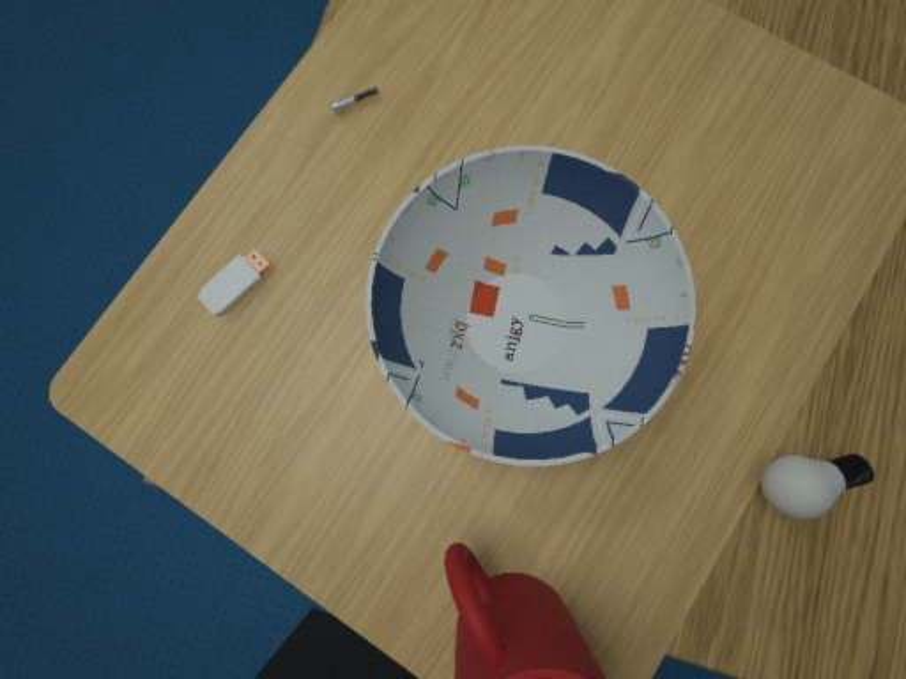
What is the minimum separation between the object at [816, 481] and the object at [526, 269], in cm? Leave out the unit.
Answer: 9.1
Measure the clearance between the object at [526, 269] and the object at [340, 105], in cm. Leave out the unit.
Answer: 11.3
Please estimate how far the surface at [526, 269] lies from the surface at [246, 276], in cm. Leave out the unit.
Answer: 17.1
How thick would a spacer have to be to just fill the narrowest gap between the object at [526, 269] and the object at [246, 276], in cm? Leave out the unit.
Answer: 9.3
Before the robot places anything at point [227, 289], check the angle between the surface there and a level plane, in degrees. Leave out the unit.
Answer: 1
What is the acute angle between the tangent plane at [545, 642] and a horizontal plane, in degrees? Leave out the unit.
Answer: 90
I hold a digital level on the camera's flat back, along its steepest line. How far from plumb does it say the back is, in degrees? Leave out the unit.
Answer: 81
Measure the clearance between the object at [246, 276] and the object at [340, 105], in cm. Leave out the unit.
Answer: 10.3
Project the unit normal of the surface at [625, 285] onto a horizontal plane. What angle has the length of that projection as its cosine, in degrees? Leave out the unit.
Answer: 39
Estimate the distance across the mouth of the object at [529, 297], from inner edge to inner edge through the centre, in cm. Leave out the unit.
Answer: 15.5
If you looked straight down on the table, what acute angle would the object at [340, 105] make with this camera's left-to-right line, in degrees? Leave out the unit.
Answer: 25
